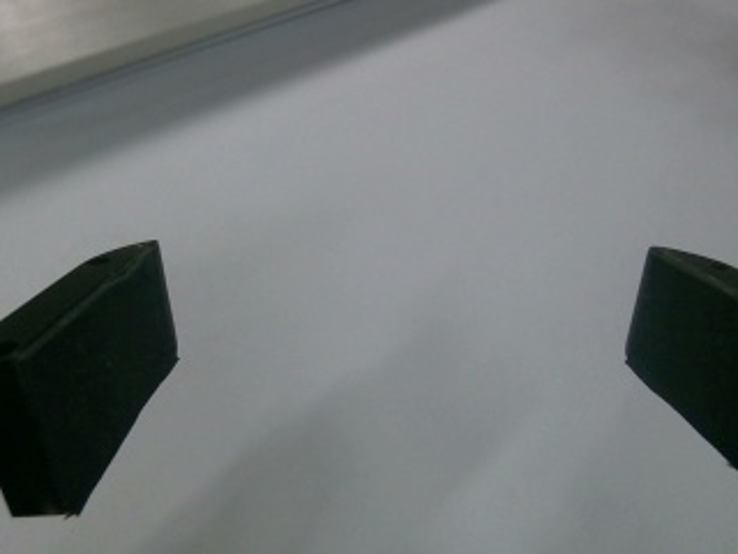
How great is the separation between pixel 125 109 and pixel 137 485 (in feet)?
0.530

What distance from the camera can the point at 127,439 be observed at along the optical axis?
139 mm

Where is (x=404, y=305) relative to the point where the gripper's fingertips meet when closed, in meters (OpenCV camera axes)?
(0.003, 0.008, 0.066)

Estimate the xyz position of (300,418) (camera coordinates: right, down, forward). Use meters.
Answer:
(-0.020, 0.042, 0.149)

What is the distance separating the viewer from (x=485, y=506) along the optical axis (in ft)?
0.464

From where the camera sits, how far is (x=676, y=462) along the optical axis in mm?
156

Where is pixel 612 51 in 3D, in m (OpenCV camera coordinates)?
(0.148, -0.137, 0.303)

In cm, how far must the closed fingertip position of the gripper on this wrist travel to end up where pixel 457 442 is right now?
6.5

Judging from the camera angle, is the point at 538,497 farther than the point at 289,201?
No

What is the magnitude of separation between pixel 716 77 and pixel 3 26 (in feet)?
1.249

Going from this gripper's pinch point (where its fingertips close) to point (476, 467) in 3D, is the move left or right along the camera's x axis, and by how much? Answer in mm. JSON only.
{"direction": "right", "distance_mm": 22}

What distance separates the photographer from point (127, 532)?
126 millimetres

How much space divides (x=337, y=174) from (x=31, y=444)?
0.166 m

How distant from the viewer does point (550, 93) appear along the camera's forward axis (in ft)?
0.880

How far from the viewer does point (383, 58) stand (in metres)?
0.267

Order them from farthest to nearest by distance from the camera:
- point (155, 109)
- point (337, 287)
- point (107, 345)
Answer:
point (155, 109) > point (337, 287) > point (107, 345)

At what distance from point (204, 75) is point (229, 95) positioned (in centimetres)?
2.0

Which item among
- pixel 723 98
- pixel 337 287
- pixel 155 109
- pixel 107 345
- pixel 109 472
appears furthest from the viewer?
pixel 723 98

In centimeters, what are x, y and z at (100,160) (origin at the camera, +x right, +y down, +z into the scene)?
(-10.8, -4.7, 19.9)

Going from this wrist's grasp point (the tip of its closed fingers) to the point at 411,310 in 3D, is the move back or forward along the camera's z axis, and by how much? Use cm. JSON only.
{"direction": "forward", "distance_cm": 6.5}

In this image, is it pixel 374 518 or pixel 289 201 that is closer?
pixel 374 518

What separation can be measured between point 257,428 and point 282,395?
12 mm

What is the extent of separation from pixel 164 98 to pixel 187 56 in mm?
35

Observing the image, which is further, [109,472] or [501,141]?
[501,141]

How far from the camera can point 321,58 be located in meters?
0.260

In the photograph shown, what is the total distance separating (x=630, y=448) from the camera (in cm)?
15.7

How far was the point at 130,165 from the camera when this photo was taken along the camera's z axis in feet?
0.655
